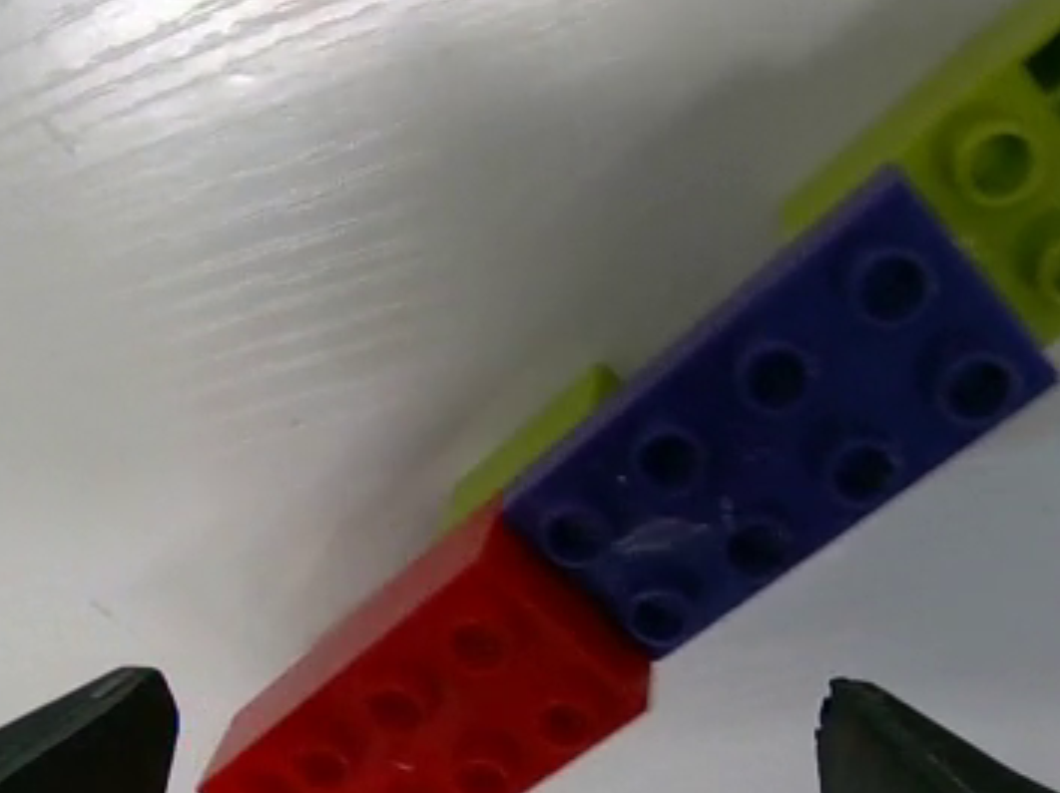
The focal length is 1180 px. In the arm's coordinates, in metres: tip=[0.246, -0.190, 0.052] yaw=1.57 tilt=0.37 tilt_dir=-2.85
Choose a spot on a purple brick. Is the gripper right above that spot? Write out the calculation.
Purple brick: at (869, 351)
Going straight down, the gripper lands at: (480, 698)
Gap right in the picture: about 0.043 m
Gap up in the picture: about 0.046 m
Picture right, in the arm's axes = (cos(yaw), sin(yaw)) = (cos(1.57), sin(1.57)) = (0.001, 1.000)
Picture up, in the arm's axes = (-sin(yaw), cos(yaw)) = (-1.000, 0.001)
Move = gap right * picture right + gap up * picture up = 0.043 * (0.001, 1.000) + 0.046 * (-1.000, 0.001) = (-0.046, 0.043) m
Goal = tip + move = (0.246, -0.190) + (-0.046, 0.043) = (0.200, -0.147) m
Length of the move = sqrt((-0.046)^2 + 0.043^2) = 0.063 m
Lined up (within 0.02 m)? 0.063 >= 0.02, so no
